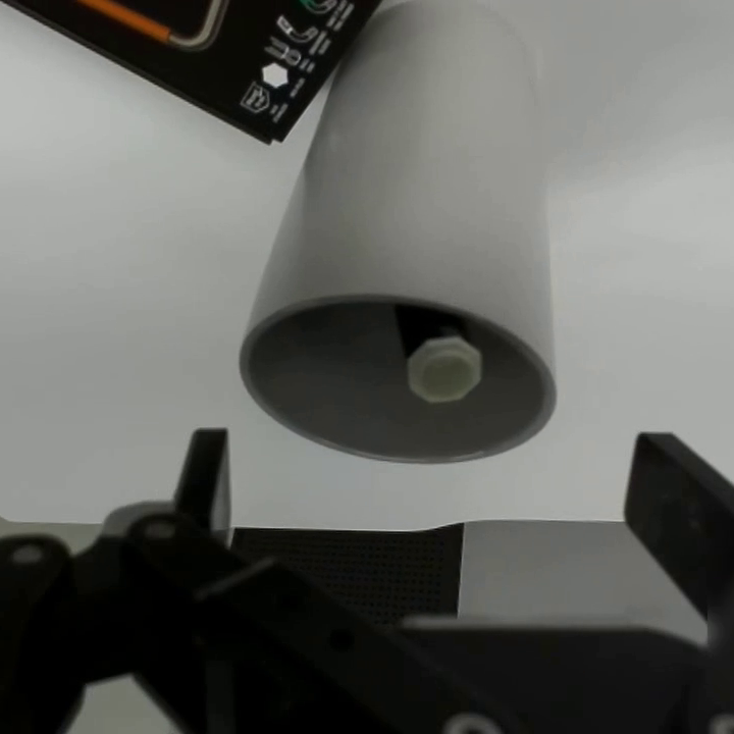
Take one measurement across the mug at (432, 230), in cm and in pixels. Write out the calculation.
Physical size ≈ 7.2 cm
Edge pixels: (276, 237), (547, 226)
Size in pixels = √((547 - 276)² + (237 - 226)²) = 271 px
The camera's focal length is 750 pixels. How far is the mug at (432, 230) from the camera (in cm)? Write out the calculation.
Depth = focal length × physical size / size in pixels = 750 × 7.2 / 271 = 19.9 cm
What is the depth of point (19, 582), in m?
0.102
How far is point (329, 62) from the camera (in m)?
0.227
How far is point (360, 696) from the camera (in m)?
0.074
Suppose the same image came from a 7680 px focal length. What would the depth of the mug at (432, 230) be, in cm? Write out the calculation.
Depth = focal length × physical size / size in pixels = 7680 × 7.2 / 271 = 204.0 cm
